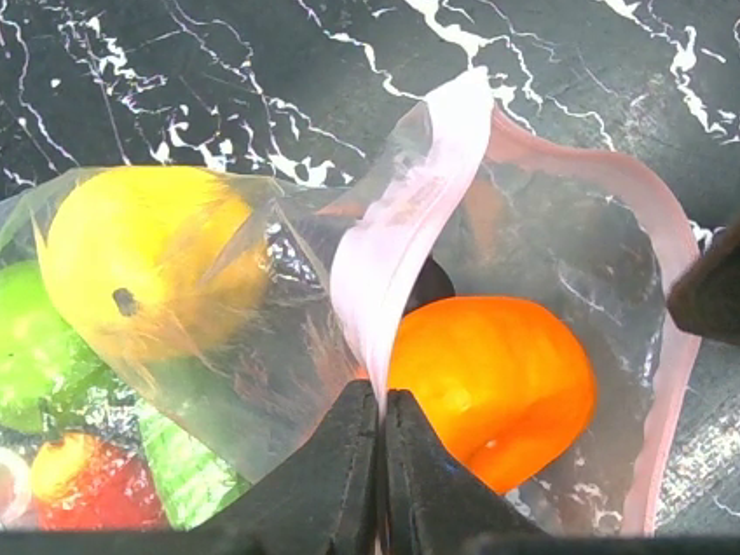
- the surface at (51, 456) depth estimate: 32.4 cm.
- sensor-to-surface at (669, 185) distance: 33.1 cm.
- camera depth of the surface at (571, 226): 33.7 cm.
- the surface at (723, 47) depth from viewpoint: 33.5 cm.
